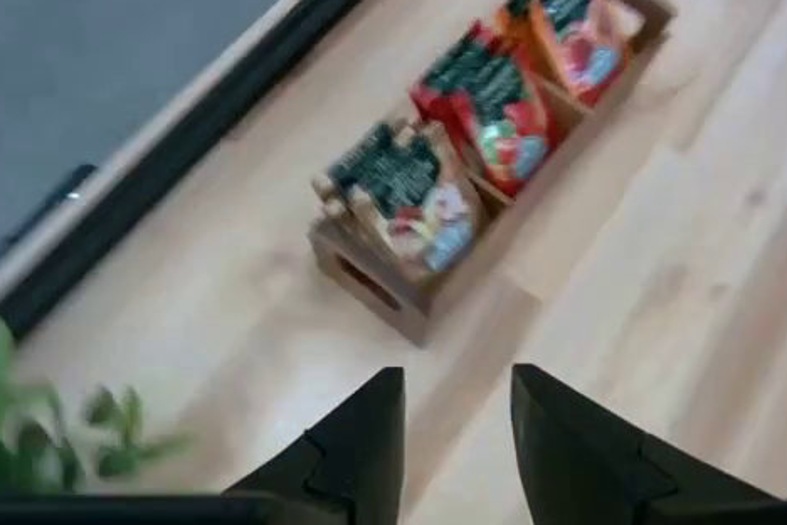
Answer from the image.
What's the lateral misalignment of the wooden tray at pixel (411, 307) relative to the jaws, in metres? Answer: 0.011 m left.
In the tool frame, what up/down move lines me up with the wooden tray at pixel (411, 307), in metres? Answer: The up/down offset of the wooden tray at pixel (411, 307) from the tool axis, in the gripper's own frame, is 0.041 m down.
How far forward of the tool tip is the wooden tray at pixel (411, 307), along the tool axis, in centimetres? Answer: The wooden tray at pixel (411, 307) is 15.8 cm ahead.
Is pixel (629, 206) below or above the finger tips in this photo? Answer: Pixel (629, 206) appears above the finger tips in the photo.
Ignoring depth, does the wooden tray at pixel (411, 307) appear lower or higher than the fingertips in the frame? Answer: In the frame, the wooden tray at pixel (411, 307) appears higher than the fingertips.
